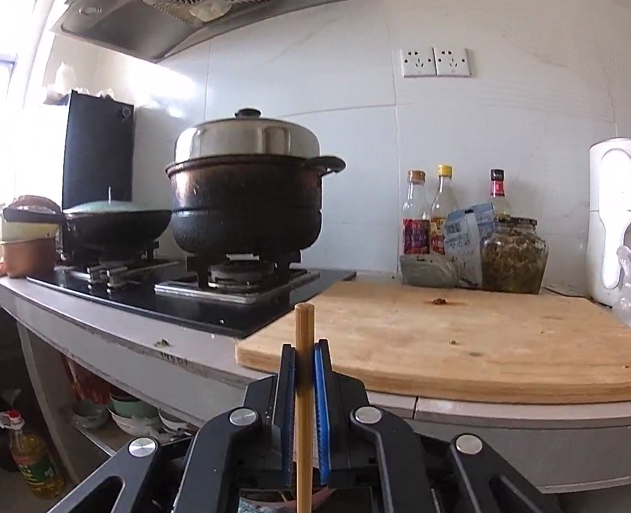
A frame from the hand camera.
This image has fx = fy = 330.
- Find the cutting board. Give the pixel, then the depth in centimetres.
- <465, 337>, 28.9 centimetres
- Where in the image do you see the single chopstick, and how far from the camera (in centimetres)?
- <303, 454>, 10.7 centimetres
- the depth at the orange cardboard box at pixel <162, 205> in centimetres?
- I can't see the orange cardboard box here.
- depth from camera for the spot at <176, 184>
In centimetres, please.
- 49.2 centimetres
